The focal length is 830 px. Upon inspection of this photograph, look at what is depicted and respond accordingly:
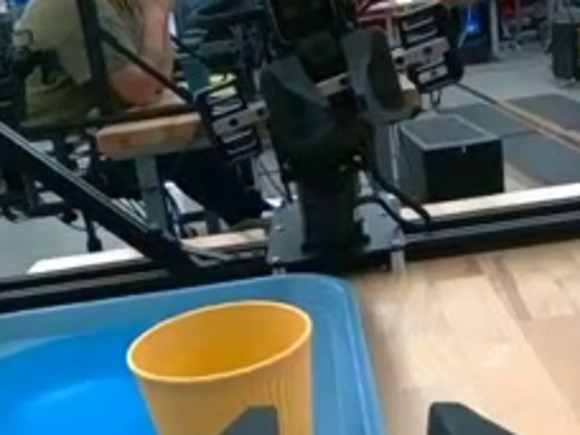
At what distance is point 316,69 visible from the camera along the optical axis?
617mm

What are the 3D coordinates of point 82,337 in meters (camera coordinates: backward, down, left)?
(-0.668, 0.098, 0.170)

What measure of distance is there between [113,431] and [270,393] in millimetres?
219

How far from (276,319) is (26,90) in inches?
84.95

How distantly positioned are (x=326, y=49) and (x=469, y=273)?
23.1 cm

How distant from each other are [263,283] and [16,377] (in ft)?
0.686

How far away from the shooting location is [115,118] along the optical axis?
221.3 centimetres

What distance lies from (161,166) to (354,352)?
1.676 meters

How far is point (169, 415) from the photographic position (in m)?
0.336

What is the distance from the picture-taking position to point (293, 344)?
340 mm

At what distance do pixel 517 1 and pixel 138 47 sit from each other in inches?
159.80

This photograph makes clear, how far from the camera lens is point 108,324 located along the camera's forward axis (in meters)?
0.695

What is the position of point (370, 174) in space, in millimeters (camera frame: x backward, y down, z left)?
(-761, -37, -73)

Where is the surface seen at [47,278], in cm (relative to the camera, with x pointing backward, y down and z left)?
(-82.4, 6.2, 24.3)

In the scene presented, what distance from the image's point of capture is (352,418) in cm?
46.7

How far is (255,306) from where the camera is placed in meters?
0.390

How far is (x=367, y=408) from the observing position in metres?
0.458

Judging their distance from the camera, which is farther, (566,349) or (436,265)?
(436,265)

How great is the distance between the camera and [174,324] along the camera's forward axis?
1.254ft
